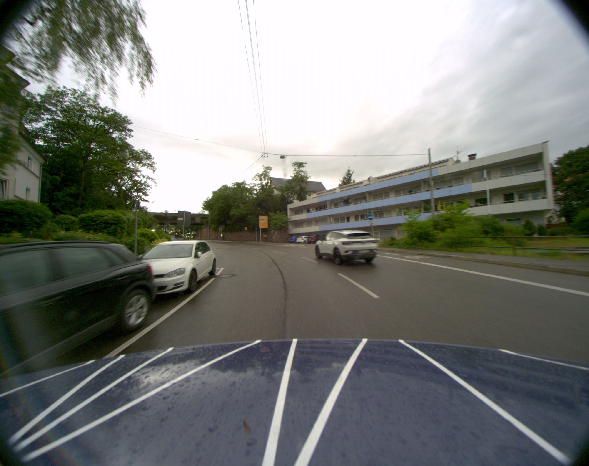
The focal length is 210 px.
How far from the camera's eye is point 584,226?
2022 centimetres

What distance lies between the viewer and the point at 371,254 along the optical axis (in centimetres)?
803

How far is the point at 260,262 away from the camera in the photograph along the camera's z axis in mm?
12826

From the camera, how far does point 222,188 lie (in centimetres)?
5276

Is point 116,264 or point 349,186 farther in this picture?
point 349,186

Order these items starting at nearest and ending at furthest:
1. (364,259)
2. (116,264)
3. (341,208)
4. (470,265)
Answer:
1. (116,264)
2. (364,259)
3. (470,265)
4. (341,208)

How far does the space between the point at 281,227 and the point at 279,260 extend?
30289 millimetres

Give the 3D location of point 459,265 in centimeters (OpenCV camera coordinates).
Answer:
(691, 127, 873)

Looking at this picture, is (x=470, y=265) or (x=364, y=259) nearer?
(x=364, y=259)

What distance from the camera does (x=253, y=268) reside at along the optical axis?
35.0 feet

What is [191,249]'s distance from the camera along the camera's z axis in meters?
6.76

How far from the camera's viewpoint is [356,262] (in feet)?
26.8

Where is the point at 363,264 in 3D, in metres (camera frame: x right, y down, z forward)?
(2.66, 1.14, 8.06)

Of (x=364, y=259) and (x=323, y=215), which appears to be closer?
(x=364, y=259)

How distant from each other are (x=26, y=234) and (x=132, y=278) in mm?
6854

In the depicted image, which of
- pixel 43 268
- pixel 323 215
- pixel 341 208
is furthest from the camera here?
pixel 323 215

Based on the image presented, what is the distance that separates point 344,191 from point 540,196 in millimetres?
22236

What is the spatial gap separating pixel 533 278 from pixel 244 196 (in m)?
49.3

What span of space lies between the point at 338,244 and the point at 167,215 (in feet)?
246

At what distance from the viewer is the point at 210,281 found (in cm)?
784

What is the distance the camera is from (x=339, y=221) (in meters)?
38.4

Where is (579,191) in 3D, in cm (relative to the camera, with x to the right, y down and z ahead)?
(3629, -559, 2643)

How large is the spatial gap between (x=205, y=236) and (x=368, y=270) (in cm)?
6833
